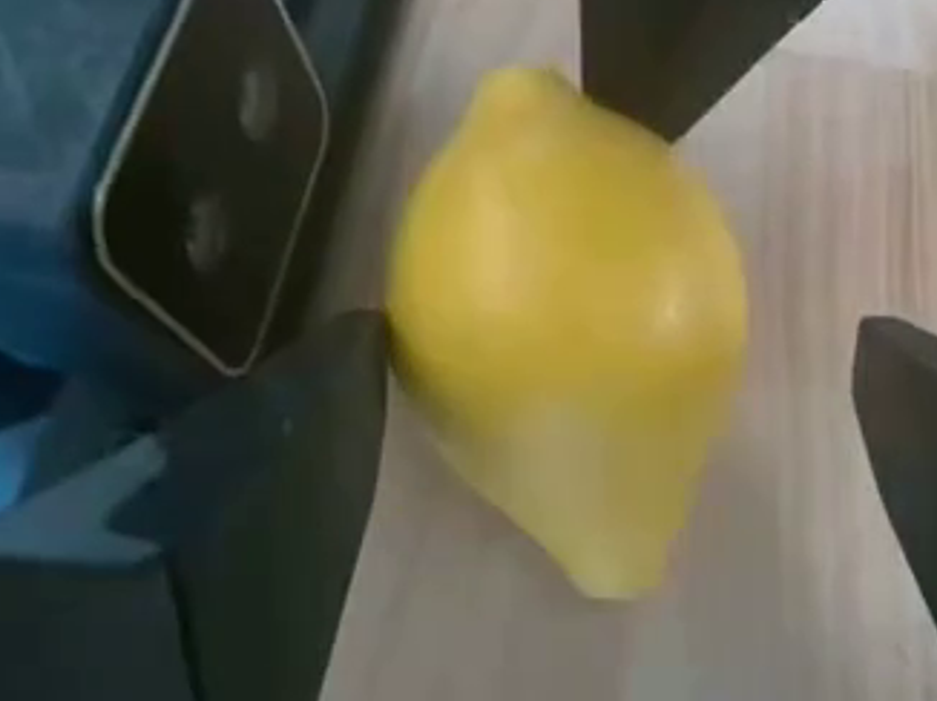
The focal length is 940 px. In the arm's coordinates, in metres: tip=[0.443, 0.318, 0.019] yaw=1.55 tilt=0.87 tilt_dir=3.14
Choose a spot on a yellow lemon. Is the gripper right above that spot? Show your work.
Yellow lemon: at (567, 271)
Where the gripper would land: (635, 374)
Gap right in the picture ≈ -0.008 m
Gap up in the picture ≈ 0.006 m
Picture right, in the arm's axes = (cos(yaw), sin(yaw)) = (cos(1.55), sin(1.55)) = (0.021, 1.000)
Picture up, in the arm's axes = (-sin(yaw), cos(yaw)) = (-1.000, 0.021)
Move = gap right × picture right + gap up × picture up = -0.008 × (0.021, 1.000) + 0.006 × (-1.000, 0.021) = (-0.006, -0.008) m
Goal = tip + move = (0.443, 0.318) + (-0.006, -0.008) = (0.437, 0.310) m
Distance to move = √((-0.006)² + (-0.008)²) = 0.010 m
Lined up (within 0.02 m)? 0.010 < 0.02, so yes
